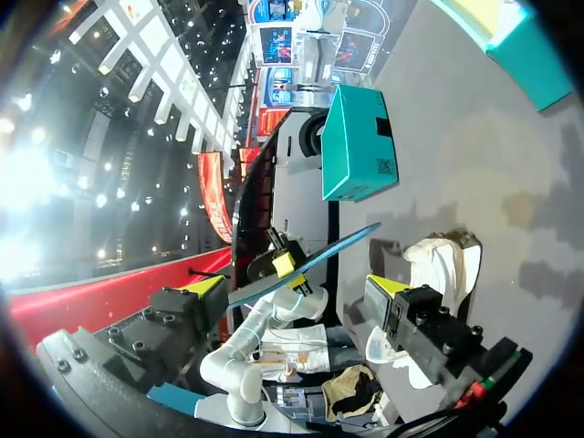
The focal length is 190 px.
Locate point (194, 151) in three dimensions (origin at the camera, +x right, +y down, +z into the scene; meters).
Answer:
(-3.619, -2.148, 6.172)

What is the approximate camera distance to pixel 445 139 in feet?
0.83

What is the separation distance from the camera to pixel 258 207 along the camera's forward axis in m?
2.84

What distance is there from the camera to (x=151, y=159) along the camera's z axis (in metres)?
4.42

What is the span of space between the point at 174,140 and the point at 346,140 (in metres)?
6.66

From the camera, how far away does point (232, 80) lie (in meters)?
6.41

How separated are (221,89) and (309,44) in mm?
3984

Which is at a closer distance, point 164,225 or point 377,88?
point 377,88

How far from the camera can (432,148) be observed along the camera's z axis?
300 millimetres

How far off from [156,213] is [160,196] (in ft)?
1.80

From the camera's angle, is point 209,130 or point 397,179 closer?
point 397,179

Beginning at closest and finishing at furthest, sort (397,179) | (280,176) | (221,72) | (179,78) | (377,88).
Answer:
(397,179) < (377,88) < (280,176) < (179,78) < (221,72)

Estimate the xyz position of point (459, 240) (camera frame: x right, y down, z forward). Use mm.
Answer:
(275, 49, 232)

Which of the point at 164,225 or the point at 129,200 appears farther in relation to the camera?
the point at 164,225

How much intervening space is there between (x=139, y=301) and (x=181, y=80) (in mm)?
6989

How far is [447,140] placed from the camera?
25.0cm

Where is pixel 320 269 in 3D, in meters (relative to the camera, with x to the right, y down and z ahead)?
(0.375, 0.826, 2.621)

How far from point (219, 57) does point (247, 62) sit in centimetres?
133.9

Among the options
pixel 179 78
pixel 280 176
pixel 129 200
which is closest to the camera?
pixel 280 176

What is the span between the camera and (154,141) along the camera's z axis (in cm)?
445.2

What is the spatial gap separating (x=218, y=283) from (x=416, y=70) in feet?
1.69

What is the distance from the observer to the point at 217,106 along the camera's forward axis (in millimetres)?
6535

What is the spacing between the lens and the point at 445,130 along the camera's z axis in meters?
0.25
